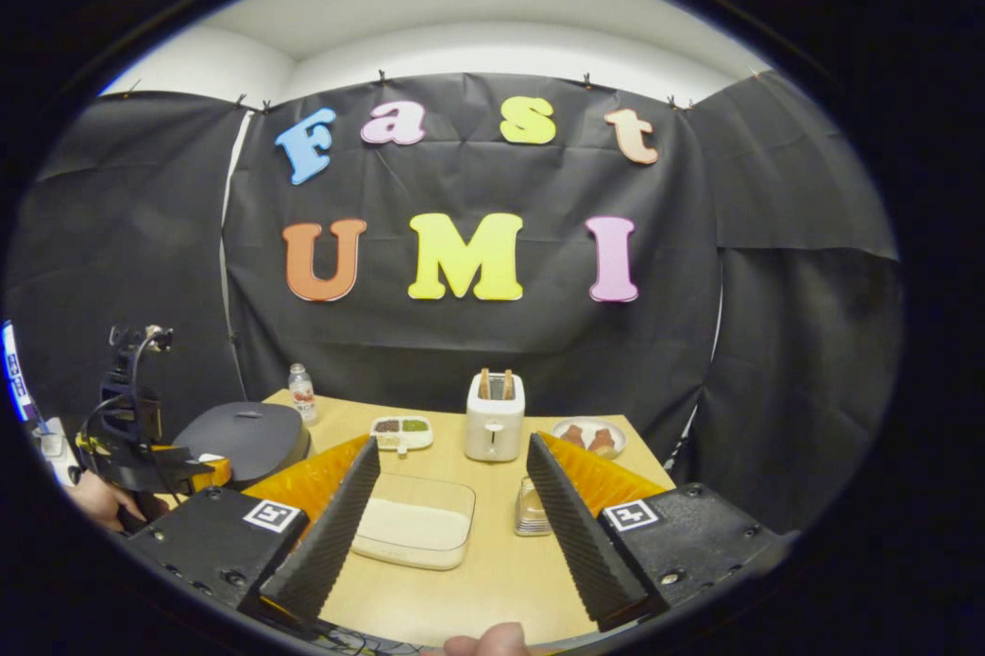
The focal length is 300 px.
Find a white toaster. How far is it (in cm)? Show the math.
Location: (493, 413)
Edge pixels: (466, 416), (522, 418)
Size in pixels = sqrt((522 - 466)^2 + (418 - 416)^2) = 56 px
True size ≈ 11.8 cm
Distance from the camera = focal length * true size / size in pixels = 300 * 11.8 / 56 = 63.2 cm
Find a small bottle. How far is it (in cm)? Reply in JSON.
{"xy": [299, 380], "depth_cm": 70.6}
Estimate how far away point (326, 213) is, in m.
0.930
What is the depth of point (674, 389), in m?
0.846
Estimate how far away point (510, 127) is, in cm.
85.3
